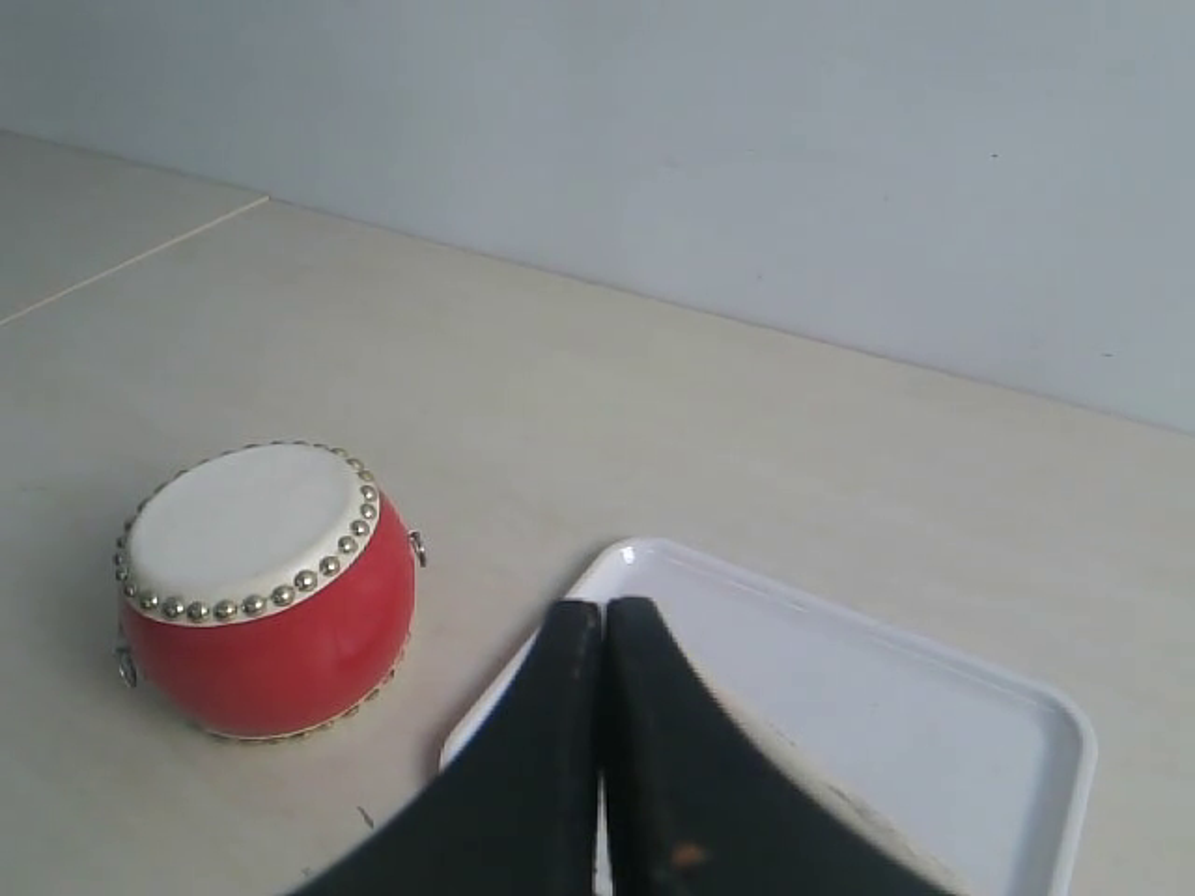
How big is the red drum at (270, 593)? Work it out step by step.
True size ≈ 14.2 cm
Edges: (265, 447), (276, 736)
Apparent size = √((276 - 265)² + (736 - 447)²) = 289 px
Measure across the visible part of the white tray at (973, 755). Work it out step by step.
True size ≈ 23.7 cm
Edges: (678, 545), (1078, 837)
Apparent size = √((1078 - 678)² + (837 - 545)²) = 495 px
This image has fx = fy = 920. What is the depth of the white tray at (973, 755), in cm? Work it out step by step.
Depth = focal length × true size / apparent size = 920 × 23.7 / 495 = 44.0 cm
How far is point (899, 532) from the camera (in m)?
0.547
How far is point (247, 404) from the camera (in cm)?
70.2
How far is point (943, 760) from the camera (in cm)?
42.5
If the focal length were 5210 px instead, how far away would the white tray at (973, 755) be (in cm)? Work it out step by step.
Depth = focal length × true size / apparent size = 5210 × 23.7 / 495 = 249.4 cm
